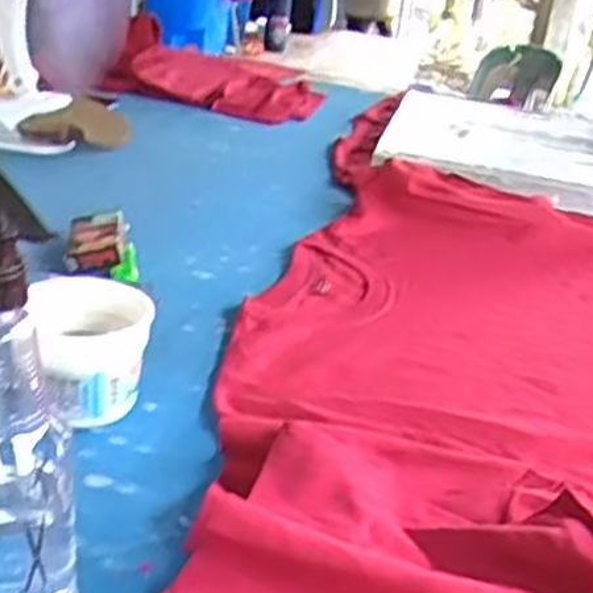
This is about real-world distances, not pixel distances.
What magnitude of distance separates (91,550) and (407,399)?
0.275m

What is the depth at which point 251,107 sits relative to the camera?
1419 mm

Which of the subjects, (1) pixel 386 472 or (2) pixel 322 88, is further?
(2) pixel 322 88

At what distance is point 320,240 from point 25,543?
1.820 ft

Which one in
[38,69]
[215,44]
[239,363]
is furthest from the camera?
[215,44]

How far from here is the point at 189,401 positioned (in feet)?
2.185

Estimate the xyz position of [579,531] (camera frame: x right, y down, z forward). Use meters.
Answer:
(0.159, 0.132, 0.491)

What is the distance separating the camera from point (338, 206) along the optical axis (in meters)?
1.108

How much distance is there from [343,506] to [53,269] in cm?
42.8

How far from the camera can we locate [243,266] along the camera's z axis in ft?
2.977

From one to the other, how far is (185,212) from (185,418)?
16.00 inches

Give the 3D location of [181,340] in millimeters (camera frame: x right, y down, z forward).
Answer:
(-96, 37, 749)

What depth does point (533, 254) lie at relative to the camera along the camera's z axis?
1005 millimetres

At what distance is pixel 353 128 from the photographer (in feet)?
4.777

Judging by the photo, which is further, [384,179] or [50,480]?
[384,179]

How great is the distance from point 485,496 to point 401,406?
114 millimetres

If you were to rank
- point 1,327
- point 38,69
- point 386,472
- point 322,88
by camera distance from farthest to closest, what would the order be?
point 322,88, point 38,69, point 386,472, point 1,327

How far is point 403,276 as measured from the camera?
899mm

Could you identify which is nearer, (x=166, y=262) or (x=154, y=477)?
(x=154, y=477)

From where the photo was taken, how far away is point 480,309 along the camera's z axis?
855 millimetres

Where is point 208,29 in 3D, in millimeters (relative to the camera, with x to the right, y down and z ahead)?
(-218, -665, 2294)

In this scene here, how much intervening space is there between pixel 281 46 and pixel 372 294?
6.570ft

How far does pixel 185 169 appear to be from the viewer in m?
1.124
